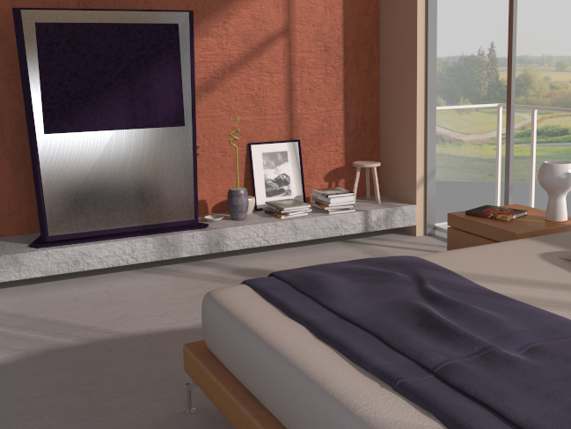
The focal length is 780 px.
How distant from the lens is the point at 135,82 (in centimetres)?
551

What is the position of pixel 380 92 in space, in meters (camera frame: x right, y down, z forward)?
(0.84, -1.07, 6.83)

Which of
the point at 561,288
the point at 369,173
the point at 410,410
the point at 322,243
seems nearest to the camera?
the point at 410,410

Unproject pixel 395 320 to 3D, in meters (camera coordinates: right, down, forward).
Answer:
(0.39, 0.38, 2.79)

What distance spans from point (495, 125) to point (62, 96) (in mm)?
18902

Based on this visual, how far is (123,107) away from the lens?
550cm

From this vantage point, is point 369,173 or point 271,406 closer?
point 271,406

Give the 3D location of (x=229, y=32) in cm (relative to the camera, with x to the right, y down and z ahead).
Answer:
(-44, -144, 616)

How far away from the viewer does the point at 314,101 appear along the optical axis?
658cm

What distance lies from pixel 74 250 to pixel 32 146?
29.3 inches

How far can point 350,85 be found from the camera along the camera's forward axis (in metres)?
6.70

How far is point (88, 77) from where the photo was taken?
538cm

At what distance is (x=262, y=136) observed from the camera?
6438 millimetres

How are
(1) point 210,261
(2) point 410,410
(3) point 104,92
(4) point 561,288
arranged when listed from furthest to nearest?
(1) point 210,261
(3) point 104,92
(4) point 561,288
(2) point 410,410

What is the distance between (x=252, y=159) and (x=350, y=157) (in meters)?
0.95

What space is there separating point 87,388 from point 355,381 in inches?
72.4

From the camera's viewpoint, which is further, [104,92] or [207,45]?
[207,45]

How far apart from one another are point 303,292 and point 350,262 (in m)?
0.44

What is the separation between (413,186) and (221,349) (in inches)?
147

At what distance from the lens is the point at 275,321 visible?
2.92 m

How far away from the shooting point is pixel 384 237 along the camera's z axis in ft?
21.5

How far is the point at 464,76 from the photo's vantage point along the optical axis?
73.6 feet

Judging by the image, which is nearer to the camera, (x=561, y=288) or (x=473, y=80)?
(x=561, y=288)
